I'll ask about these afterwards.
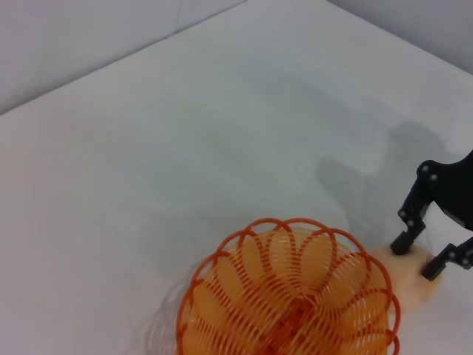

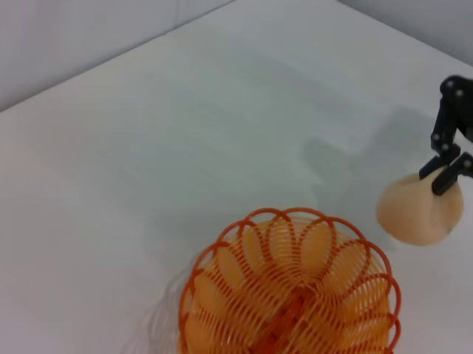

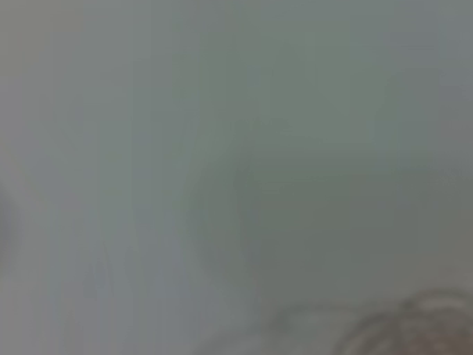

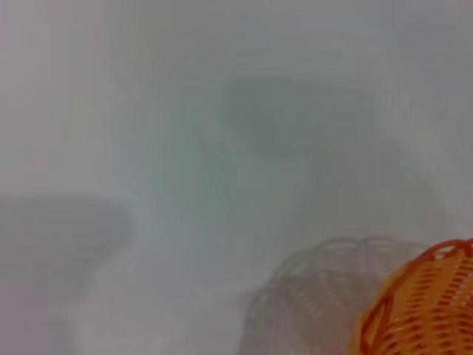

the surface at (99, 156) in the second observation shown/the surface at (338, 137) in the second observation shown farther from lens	surface at (338, 137) in the second observation shown
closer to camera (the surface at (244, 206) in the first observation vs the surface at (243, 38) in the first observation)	surface at (244, 206) in the first observation
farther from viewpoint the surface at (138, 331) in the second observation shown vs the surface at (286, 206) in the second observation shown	surface at (286, 206) in the second observation shown
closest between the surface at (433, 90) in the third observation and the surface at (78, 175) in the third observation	surface at (78, 175) in the third observation
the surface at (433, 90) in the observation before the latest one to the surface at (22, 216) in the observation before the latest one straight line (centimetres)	15.3
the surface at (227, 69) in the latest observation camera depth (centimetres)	28.0
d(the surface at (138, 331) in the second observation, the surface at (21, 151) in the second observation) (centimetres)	18.6
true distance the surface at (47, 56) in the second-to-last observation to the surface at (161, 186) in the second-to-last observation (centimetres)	4.4
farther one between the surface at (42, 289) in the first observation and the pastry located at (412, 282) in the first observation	pastry located at (412, 282) in the first observation
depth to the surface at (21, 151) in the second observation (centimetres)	38.1
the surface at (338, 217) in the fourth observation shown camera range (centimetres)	27.2
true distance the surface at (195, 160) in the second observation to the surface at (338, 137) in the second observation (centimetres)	18.1
